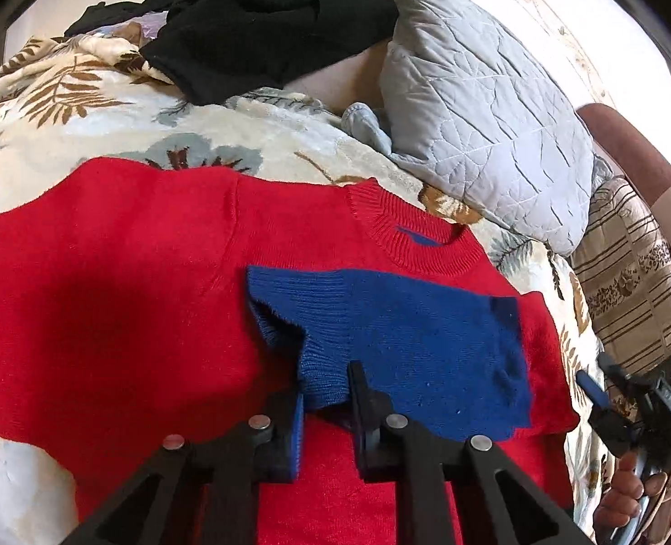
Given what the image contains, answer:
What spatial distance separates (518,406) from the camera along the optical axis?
0.165m

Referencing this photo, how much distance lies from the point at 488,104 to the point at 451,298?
27.6 cm

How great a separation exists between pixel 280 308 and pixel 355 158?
20.5 centimetres

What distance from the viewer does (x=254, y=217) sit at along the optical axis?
0.162m

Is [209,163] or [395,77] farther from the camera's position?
[395,77]

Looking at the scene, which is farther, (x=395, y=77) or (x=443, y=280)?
(x=395, y=77)

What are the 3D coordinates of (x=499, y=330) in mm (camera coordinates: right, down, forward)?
(136, 45, 198)

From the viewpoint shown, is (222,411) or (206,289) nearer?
(222,411)

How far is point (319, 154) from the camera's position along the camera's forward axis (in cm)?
25.2

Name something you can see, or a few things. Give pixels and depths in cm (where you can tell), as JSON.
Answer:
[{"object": "striped cushion", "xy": [629, 276]}, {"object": "small red knit sweater", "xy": [121, 267], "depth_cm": 10.3}, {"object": "floral blanket", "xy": [76, 135]}, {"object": "black garment", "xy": [257, 36]}, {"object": "grey quilted pillow", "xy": [484, 108], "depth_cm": 27.0}]

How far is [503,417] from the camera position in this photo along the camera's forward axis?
15.8 centimetres

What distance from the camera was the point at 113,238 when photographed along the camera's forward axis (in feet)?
0.344

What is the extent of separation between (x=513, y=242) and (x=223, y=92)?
44.6 cm

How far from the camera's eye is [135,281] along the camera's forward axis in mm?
105

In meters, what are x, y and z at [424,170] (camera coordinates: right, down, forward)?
(0.100, -0.115, 0.286)

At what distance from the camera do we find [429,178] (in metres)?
0.297

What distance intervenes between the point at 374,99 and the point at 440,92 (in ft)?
0.411

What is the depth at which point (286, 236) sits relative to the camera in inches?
6.55
